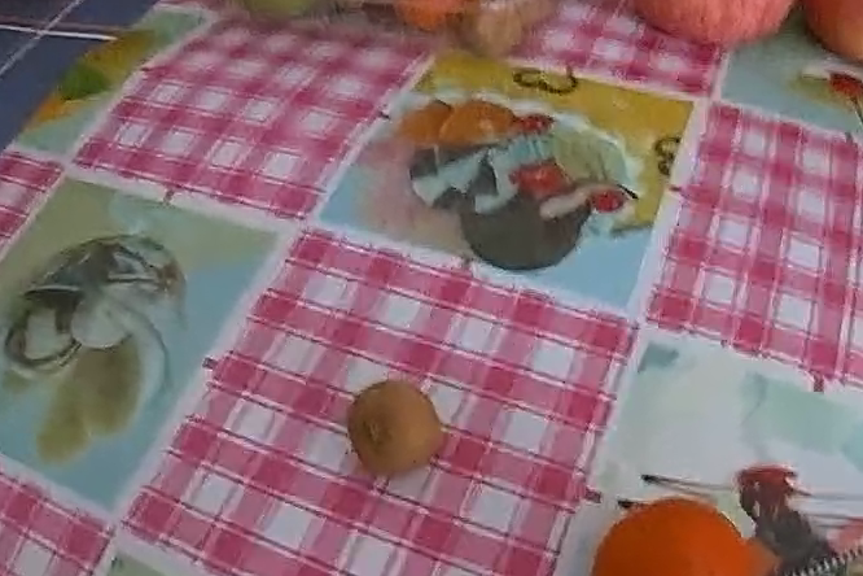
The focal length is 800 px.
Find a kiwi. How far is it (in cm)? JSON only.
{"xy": [393, 426], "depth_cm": 21.0}
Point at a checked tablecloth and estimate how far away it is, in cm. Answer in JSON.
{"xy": [805, 225], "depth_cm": 27.5}
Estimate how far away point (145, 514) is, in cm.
21.6
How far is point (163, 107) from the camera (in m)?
0.309
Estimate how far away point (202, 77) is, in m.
0.321
